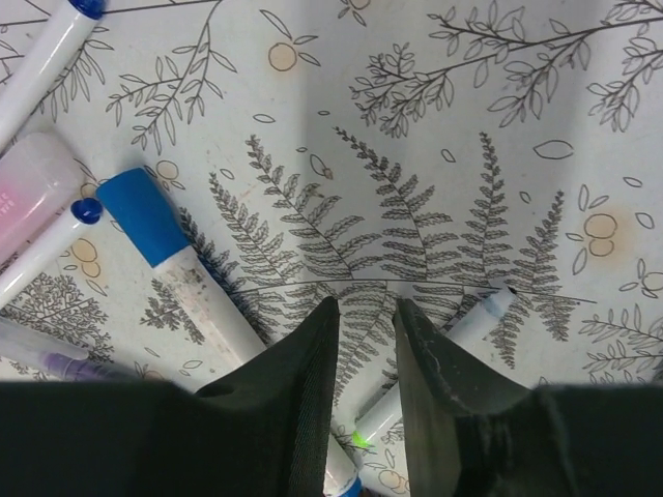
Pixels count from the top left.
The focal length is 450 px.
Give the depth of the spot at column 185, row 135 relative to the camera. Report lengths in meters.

0.15

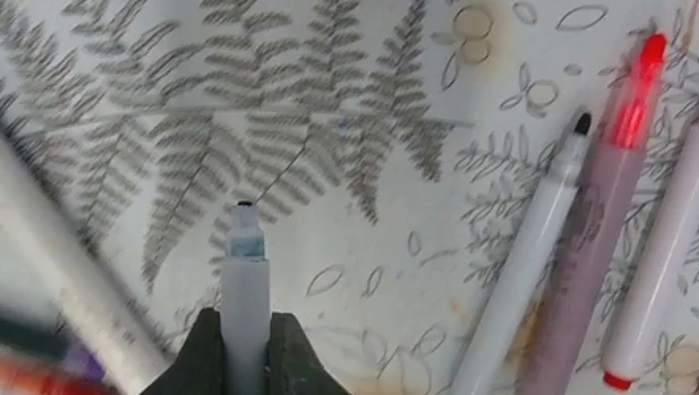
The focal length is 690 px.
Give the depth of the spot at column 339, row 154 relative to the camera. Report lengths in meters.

0.18

